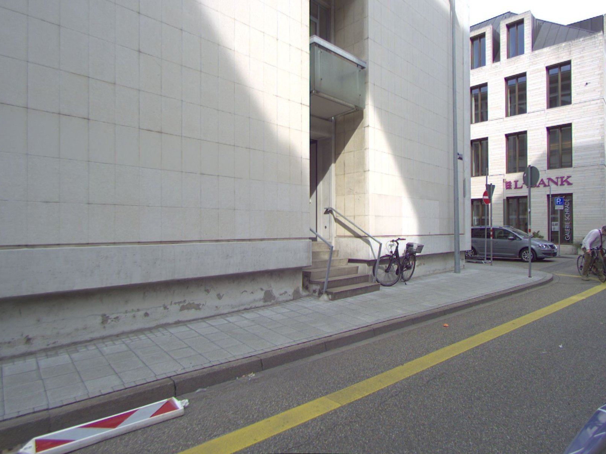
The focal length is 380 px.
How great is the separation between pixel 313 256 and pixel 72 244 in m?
4.98

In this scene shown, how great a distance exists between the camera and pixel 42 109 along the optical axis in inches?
172

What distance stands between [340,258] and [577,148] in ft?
68.5

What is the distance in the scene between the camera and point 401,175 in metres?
9.68

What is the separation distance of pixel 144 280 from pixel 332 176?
18.3 ft

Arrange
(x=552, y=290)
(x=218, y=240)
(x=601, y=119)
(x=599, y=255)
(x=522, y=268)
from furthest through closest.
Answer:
(x=601, y=119)
(x=522, y=268)
(x=599, y=255)
(x=552, y=290)
(x=218, y=240)

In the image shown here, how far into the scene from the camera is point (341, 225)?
9.40 m

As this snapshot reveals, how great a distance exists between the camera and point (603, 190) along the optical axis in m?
21.1

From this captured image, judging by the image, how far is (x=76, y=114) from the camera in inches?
181

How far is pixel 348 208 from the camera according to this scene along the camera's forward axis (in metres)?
9.23

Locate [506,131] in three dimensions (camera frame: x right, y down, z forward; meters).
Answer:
(13.55, -6.08, 24.72)

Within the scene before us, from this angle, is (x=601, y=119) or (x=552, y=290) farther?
(x=601, y=119)

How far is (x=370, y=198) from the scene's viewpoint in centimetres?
880

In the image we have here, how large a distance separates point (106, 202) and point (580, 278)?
1216cm

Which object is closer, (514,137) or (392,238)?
(392,238)

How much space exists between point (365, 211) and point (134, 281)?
5.45 metres

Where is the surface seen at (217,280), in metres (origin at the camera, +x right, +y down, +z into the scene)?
(-1.36, 0.83, 6.05)

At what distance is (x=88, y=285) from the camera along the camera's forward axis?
465cm

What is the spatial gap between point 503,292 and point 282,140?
5.94 meters

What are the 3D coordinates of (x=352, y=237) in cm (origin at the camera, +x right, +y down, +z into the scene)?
(122, 25, 913)

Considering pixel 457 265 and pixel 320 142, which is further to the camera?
pixel 457 265

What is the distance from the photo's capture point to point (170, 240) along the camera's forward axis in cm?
542

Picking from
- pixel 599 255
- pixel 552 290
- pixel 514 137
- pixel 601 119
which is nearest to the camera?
pixel 552 290
